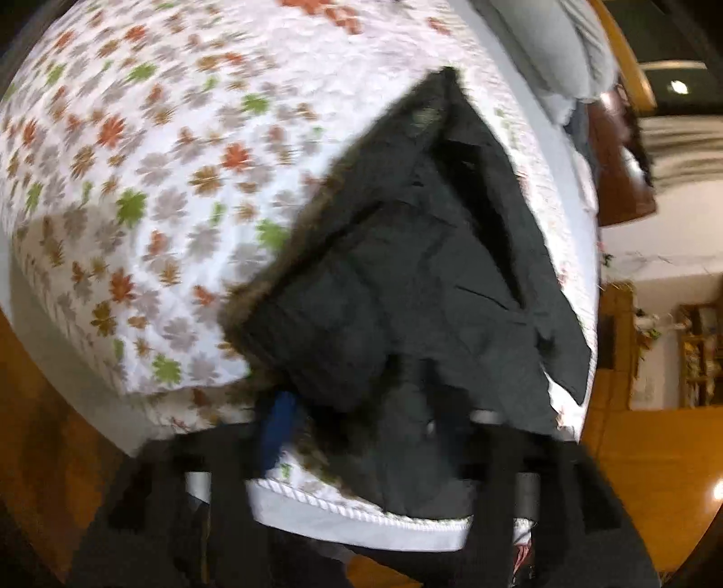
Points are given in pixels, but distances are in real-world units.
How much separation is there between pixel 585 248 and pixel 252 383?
123.8 centimetres

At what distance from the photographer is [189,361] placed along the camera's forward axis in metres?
0.083

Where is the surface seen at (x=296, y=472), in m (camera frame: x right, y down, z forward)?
(-0.034, 0.087, 0.116)

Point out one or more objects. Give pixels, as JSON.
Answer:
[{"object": "black pants", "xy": [406, 254]}, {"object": "bed", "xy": [135, 158]}]

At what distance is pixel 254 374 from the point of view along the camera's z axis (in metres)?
0.100

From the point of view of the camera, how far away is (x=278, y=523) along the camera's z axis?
113 millimetres

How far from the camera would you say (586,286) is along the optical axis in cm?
75.8

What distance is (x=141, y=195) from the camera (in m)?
0.067

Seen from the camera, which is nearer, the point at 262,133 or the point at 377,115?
the point at 262,133

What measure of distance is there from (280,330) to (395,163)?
106 mm

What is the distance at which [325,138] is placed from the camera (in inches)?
4.55

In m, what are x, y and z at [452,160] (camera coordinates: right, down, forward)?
(0.061, -0.094, 0.168)

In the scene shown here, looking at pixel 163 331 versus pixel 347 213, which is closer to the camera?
pixel 163 331

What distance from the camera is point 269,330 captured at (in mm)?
97

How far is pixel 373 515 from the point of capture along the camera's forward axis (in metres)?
0.150

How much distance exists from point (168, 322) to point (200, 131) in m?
0.071

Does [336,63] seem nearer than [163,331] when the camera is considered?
No

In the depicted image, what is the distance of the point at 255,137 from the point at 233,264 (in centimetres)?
5.2
